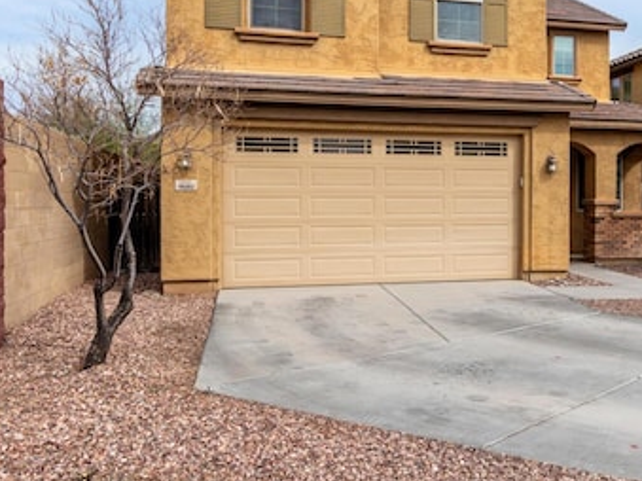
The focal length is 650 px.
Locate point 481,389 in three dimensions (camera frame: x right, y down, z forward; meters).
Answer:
(1.52, 1.39, 6.02)

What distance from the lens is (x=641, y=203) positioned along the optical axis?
16.5 metres

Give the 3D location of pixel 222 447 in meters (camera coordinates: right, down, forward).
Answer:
(-0.67, 1.45, 4.83)

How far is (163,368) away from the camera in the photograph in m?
6.85

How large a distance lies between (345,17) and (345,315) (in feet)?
17.8

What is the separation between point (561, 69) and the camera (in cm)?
1657

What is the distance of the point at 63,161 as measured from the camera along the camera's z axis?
8806mm

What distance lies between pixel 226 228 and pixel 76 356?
4326 millimetres

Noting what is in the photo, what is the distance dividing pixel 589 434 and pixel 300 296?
6.21 m

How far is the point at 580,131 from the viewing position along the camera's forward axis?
572 inches

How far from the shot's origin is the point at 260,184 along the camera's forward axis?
11.2m

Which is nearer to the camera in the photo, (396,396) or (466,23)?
(396,396)

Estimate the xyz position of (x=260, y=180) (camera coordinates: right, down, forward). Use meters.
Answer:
(-0.99, -1.02, 11.15)

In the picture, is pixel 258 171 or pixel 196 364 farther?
pixel 258 171

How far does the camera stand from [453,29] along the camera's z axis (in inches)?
469

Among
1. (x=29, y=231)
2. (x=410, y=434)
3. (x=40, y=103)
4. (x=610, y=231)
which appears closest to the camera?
(x=410, y=434)

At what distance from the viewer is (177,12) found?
11.0m

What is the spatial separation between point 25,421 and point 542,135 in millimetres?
9452

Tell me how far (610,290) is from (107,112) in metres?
8.48

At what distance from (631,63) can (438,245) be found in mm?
15600

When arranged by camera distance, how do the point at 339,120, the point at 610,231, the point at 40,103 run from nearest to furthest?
the point at 40,103
the point at 339,120
the point at 610,231

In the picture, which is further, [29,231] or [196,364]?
[29,231]

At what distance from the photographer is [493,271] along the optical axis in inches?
466
